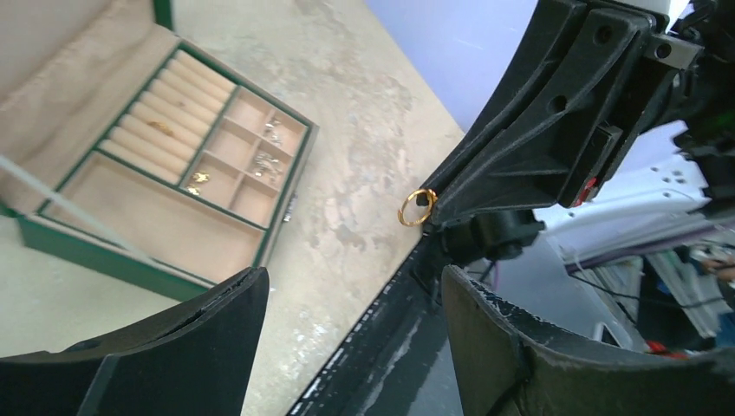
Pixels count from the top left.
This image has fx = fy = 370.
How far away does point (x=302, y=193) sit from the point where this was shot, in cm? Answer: approximately 46.4 cm
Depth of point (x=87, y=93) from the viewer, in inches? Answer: approximately 11.5 in
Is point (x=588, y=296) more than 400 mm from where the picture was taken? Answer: yes
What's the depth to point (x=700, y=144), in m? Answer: approximately 0.251 m
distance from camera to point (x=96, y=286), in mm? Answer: approximately 304 mm
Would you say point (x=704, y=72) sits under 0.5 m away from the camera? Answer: yes
